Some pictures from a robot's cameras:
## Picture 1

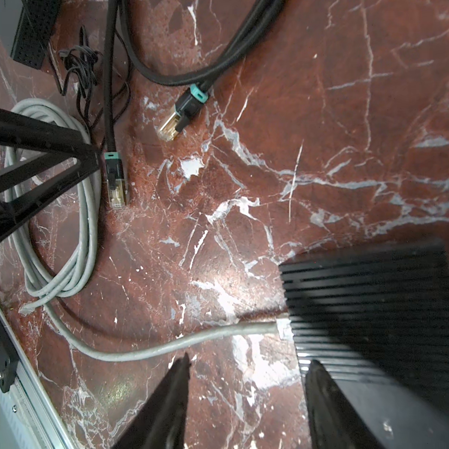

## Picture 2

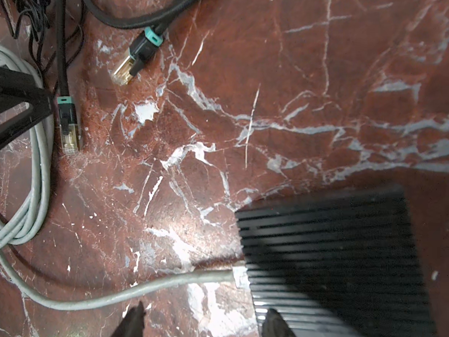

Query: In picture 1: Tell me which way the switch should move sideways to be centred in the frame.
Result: left
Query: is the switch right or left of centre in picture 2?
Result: right
